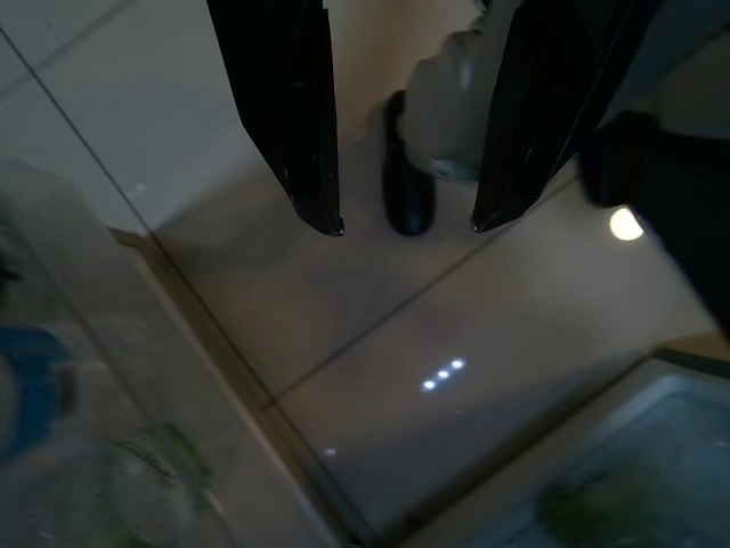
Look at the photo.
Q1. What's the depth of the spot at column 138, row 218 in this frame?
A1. I'd say 62.8 centimeters.

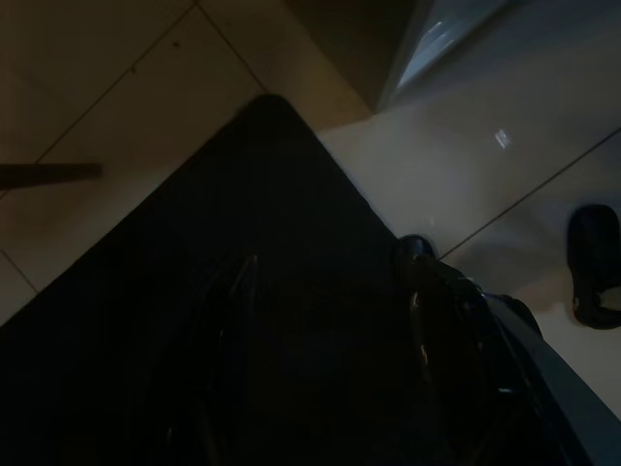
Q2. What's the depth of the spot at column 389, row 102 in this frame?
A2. I'd say 58.9 centimeters.

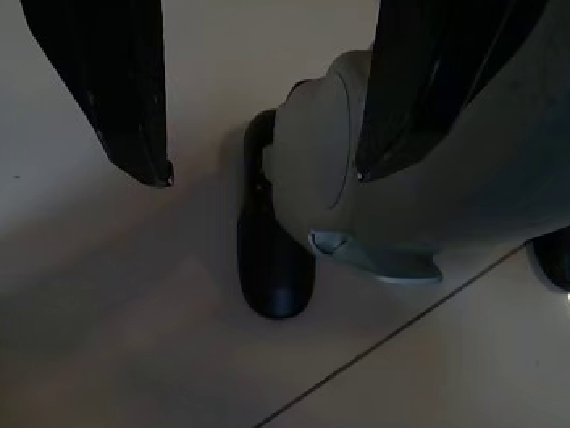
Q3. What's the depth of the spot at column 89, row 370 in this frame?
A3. I'd say 57.0 centimeters.

